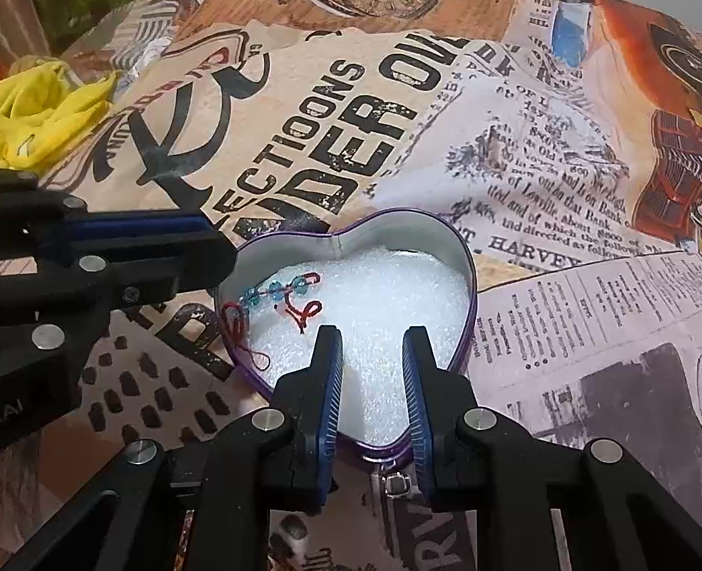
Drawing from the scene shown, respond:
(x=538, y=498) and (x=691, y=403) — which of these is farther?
(x=691, y=403)

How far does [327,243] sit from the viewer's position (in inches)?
6.80

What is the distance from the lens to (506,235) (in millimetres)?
199

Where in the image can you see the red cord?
(275, 293)

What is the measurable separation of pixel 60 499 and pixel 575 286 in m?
0.239

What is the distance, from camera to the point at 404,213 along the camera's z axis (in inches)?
6.74

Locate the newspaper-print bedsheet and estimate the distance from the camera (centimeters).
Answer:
(580,264), 18.3 centimeters

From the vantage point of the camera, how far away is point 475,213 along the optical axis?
205 millimetres

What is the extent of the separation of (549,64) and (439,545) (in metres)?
0.436

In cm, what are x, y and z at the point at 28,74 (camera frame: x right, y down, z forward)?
(-49.7, -29.7, 42.4)

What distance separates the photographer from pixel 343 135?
229 millimetres

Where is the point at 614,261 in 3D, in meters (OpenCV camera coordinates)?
(0.135, -0.009, 0.183)

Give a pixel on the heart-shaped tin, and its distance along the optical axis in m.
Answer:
(449, 251), 0.165 m

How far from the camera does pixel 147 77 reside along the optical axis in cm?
43.1

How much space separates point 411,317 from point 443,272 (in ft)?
0.081

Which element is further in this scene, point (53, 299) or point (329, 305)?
point (329, 305)

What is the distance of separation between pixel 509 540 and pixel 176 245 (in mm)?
106

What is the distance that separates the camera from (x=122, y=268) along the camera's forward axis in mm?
95

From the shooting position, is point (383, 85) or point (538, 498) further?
point (383, 85)

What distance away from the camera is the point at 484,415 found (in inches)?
3.13
